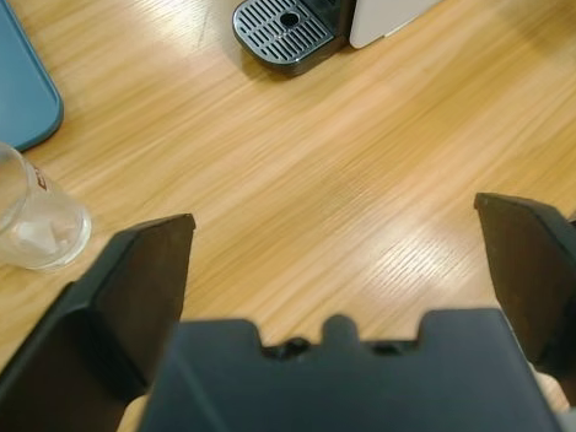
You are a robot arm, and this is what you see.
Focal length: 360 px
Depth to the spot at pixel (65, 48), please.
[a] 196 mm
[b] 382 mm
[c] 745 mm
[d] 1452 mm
[b]
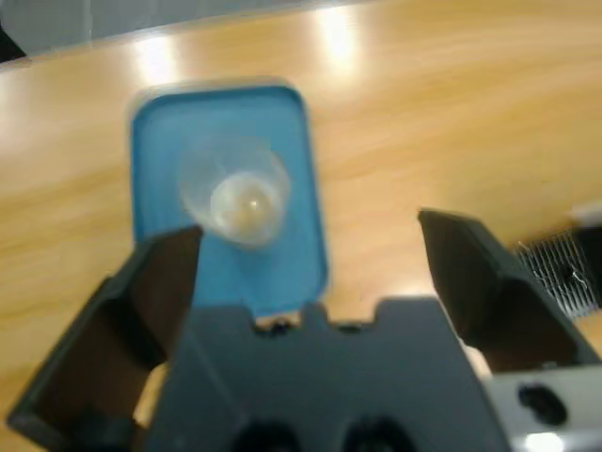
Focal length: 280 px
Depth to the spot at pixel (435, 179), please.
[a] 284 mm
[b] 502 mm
[a]
